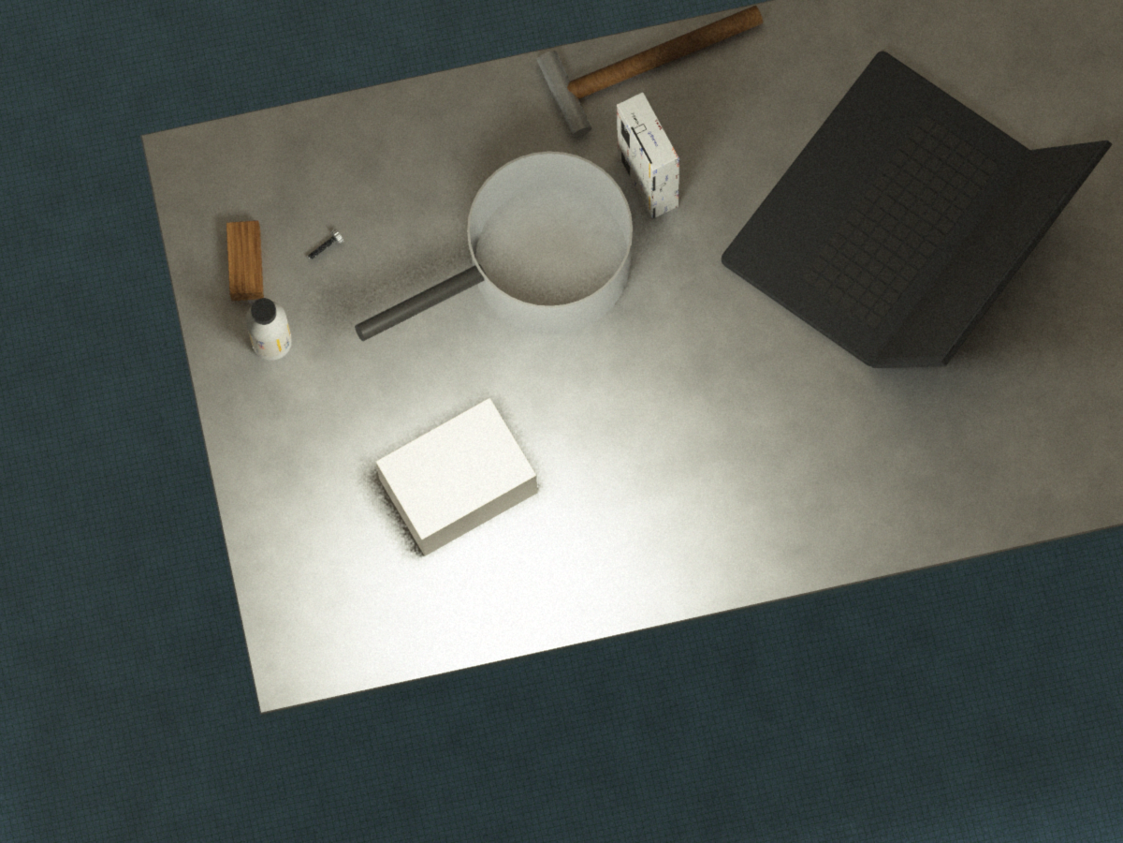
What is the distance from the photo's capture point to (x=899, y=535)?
5486 millimetres

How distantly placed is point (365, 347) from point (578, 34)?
3.630 feet

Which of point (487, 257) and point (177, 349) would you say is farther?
point (177, 349)

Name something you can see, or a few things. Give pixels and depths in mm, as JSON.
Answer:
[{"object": "box", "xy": [648, 155], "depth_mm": 5437}, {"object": "hammer", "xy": [634, 66], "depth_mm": 5635}]

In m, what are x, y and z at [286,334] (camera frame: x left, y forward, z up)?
(0.334, 5.514, 0.105)

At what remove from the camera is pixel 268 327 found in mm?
5464

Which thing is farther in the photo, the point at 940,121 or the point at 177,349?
the point at 177,349

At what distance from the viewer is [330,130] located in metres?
5.645

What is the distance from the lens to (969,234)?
5.573m

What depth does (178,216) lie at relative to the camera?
5.617 meters

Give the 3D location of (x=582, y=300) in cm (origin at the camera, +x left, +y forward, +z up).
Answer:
(-2.5, 545.6, 14.6)

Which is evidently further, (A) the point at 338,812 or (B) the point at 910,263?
(A) the point at 338,812

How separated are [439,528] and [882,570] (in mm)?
539

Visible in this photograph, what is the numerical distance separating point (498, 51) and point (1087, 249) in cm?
124.1

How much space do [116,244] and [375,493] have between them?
1.081 m

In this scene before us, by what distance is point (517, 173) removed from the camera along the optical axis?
554.7cm

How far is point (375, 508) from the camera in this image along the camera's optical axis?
18.069 feet

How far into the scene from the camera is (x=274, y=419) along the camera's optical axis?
5.541m
